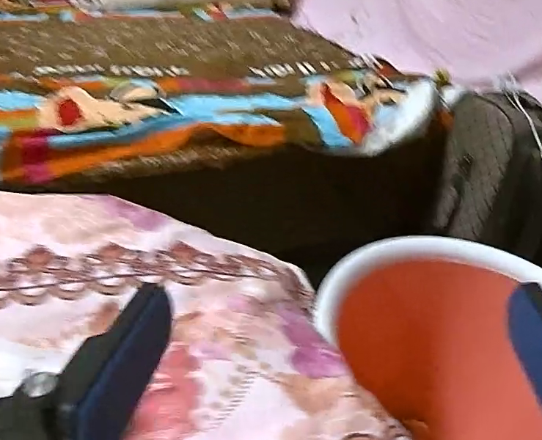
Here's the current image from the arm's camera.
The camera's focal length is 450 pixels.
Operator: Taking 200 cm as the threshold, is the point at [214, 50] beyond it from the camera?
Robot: Nope
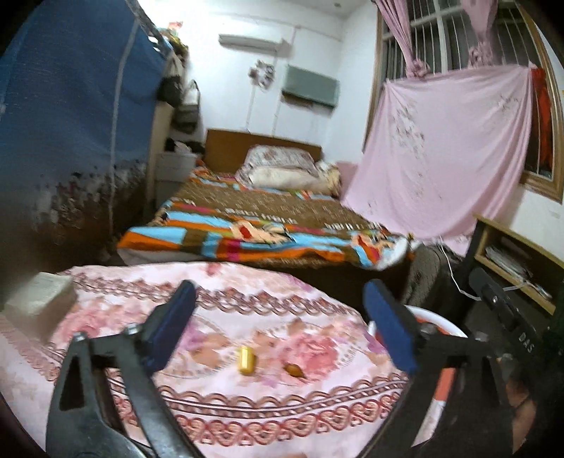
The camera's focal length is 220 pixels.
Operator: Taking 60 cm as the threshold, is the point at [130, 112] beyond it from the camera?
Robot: Yep
